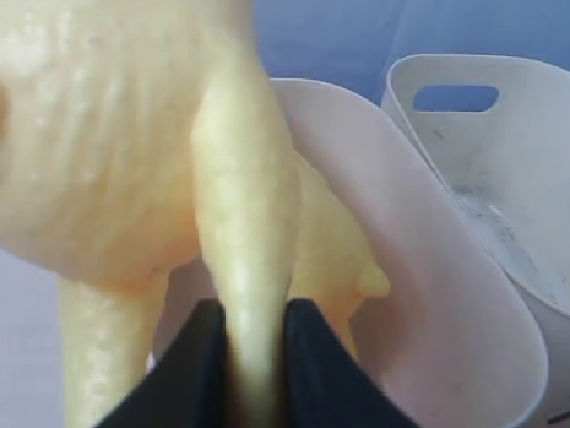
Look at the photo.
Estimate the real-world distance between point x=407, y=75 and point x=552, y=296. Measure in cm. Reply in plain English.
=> distance from point x=407, y=75 to point x=552, y=296 is roughly 21.5 cm
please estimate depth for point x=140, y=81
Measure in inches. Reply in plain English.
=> In camera coordinates, point x=140, y=81 has a depth of 4.2 in.
